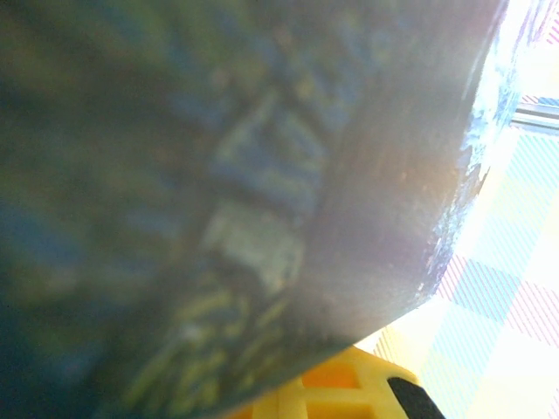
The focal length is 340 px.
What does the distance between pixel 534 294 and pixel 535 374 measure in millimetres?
124

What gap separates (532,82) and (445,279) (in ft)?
1.218

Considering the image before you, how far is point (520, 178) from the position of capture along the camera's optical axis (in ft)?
2.077

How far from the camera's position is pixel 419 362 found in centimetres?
60.2

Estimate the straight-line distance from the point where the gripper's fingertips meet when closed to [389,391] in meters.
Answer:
0.040

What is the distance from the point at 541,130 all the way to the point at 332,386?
0.771 m

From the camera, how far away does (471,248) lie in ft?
2.062

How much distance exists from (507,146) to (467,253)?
8.99 inches

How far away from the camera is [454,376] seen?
57.5 centimetres

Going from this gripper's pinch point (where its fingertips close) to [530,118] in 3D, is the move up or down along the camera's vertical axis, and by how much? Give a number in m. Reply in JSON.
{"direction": "up", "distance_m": 0.207}

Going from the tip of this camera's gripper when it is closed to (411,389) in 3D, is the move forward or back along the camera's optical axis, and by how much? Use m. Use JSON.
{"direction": "back", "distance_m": 0.034}

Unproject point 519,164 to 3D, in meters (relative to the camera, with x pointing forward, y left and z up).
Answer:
(0.641, -0.463, 0.087)

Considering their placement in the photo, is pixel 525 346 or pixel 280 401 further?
pixel 525 346

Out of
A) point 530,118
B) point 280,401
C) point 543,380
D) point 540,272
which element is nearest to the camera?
point 280,401

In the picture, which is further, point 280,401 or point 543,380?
point 543,380

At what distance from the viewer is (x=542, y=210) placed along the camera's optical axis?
1.975 feet

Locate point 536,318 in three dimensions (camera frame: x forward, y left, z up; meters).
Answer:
(0.556, -0.430, -0.176)

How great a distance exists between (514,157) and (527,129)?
5.9 centimetres

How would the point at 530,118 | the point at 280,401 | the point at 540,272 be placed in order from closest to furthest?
1. the point at 280,401
2. the point at 540,272
3. the point at 530,118

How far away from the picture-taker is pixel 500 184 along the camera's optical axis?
644mm

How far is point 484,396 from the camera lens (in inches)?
21.68

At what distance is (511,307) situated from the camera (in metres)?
0.575

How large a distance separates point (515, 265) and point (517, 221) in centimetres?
8.2

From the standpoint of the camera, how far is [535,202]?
61.0 cm

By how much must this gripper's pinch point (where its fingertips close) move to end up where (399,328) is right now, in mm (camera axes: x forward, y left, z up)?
(540, -231, -184)

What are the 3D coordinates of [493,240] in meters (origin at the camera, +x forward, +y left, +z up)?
(0.618, -0.399, -0.054)
